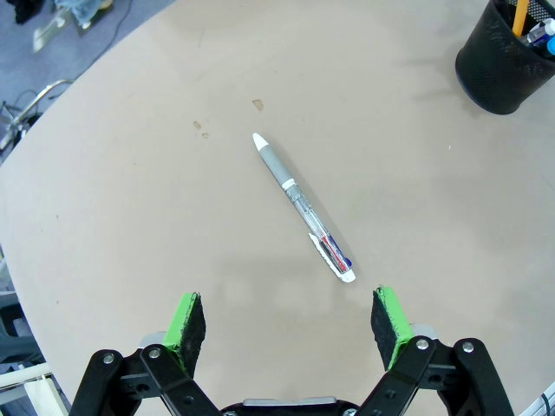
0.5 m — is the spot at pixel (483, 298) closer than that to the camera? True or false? True.
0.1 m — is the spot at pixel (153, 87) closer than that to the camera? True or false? False.
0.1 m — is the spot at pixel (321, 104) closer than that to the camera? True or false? False.
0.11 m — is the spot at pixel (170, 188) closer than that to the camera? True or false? False.
